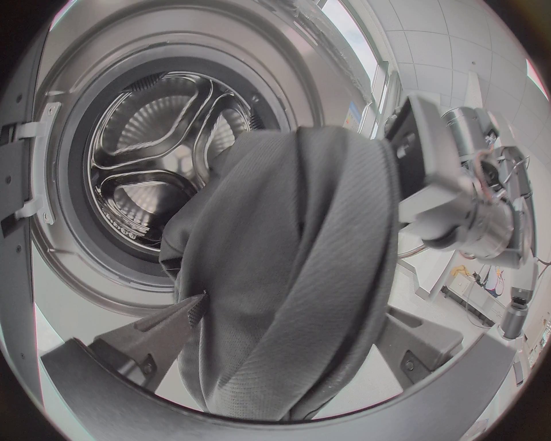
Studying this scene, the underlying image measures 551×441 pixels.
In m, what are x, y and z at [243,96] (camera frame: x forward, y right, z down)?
(0.175, -0.046, -0.180)

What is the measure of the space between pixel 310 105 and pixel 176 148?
34.1 centimetres

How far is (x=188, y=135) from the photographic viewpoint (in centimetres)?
32.9

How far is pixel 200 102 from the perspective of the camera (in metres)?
0.319

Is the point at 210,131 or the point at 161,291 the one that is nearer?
the point at 161,291

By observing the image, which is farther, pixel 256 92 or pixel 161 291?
pixel 161 291

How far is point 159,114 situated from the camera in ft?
0.896

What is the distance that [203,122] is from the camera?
341 millimetres

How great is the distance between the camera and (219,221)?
0.253 ft

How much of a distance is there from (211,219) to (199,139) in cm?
39.4

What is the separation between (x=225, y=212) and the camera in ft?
0.249

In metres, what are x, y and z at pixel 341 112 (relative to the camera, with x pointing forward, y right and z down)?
(0.228, 0.124, -0.201)

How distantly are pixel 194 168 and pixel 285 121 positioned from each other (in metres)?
0.315

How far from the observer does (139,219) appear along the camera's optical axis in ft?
1.169

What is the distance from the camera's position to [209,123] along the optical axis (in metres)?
0.355

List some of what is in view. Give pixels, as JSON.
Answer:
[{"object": "garment", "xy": [287, 258]}]

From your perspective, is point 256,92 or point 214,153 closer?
point 256,92

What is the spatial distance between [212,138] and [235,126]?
87mm
